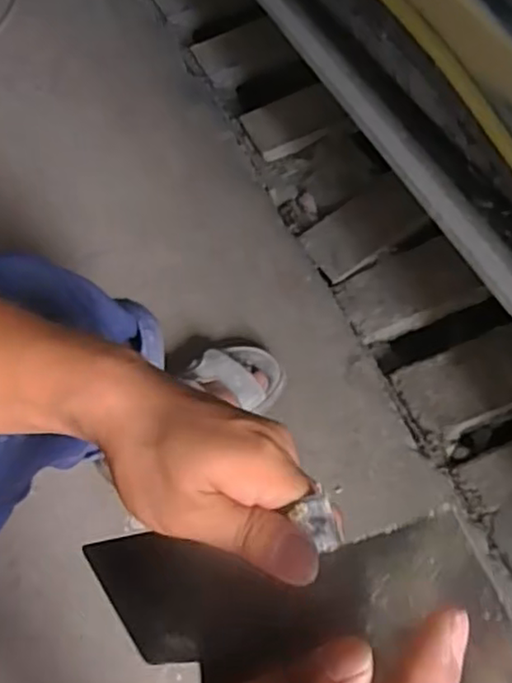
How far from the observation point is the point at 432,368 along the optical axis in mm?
965

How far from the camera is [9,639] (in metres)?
0.753

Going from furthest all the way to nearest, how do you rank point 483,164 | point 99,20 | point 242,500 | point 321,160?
1. point 99,20
2. point 321,160
3. point 483,164
4. point 242,500

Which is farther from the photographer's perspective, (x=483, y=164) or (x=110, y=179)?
(x=110, y=179)

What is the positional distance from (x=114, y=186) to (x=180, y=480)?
88.3 cm

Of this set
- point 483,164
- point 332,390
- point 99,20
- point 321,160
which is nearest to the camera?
point 483,164

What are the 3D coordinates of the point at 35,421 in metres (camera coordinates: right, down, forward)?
(-0.111, 0.038, 0.317)

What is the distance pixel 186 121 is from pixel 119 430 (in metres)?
0.948

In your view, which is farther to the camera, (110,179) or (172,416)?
(110,179)

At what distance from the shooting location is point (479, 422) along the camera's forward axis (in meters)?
0.933

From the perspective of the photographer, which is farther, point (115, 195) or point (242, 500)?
point (115, 195)

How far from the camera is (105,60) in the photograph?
1163mm

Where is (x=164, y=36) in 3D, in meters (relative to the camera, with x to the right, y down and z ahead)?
(-0.185, -0.621, 1.217)

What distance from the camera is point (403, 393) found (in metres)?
0.951

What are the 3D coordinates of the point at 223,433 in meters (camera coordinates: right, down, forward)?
(-0.015, 0.037, 0.281)

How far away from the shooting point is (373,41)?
2.263ft

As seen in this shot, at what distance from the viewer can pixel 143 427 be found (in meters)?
0.285

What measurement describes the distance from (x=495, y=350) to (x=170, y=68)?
76.4 cm

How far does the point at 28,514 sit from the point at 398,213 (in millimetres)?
720

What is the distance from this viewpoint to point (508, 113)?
55.9cm

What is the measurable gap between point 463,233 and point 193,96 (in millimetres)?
675

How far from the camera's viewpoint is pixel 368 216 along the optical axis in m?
1.055

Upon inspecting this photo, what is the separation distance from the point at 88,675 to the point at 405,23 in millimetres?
774
